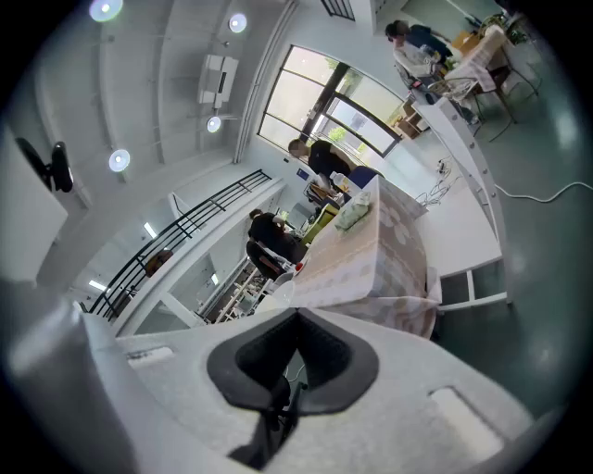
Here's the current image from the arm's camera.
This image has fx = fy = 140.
**Question:** In terms of distance from the camera, does the surface at column 348, row 128 exceed the surface at column 418, row 175?
**Answer:** yes

**Question:** What's the distance to the surface at column 254, row 124 from the camera position?
**Answer:** roughly 13.8 feet

**Question:** Taking 0.98 feet as the threshold, is the surface at column 305, row 301 beyond it from the camera?
**Answer:** yes

